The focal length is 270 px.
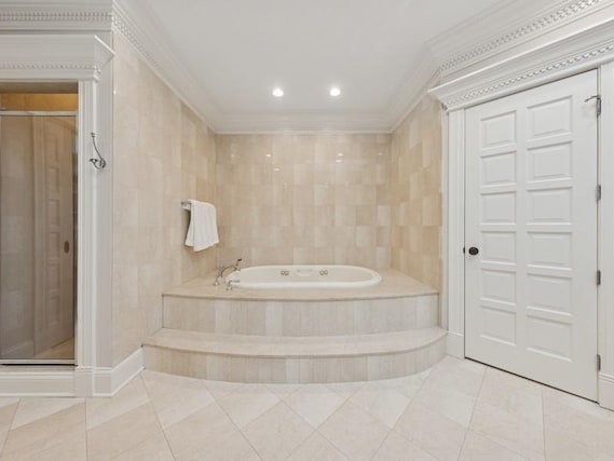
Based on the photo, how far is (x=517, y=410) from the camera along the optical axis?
1509 millimetres

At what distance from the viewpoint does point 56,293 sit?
2.09 metres

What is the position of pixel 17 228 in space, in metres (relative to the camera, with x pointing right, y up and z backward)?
(-2.01, 0.02, -1.89)

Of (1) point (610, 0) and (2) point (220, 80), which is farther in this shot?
(2) point (220, 80)

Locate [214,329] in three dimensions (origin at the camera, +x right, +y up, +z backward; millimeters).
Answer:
(-730, -781, -2128)

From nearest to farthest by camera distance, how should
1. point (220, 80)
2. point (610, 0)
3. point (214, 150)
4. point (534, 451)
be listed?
point (534, 451) → point (610, 0) → point (220, 80) → point (214, 150)

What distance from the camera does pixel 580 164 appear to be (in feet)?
5.21

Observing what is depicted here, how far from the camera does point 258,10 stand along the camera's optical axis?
5.78ft

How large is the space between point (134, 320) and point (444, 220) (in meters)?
2.44

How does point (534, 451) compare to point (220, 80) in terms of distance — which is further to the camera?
point (220, 80)

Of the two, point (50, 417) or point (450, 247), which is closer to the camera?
point (50, 417)

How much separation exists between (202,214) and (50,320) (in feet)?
4.66

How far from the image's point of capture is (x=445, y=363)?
202 centimetres

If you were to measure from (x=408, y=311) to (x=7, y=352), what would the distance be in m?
2.86

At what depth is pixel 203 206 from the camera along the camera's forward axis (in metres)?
2.83

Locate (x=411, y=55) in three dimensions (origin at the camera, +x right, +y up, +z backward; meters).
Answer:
(0.87, 1.45, -2.21)

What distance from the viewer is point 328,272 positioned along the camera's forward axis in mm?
3371

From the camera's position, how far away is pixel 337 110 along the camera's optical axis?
10.5ft

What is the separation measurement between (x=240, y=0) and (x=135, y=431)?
252 cm

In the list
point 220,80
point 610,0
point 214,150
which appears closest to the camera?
point 610,0

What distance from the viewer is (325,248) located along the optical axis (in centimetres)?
350

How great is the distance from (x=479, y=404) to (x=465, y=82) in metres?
2.16

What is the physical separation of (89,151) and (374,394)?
231cm
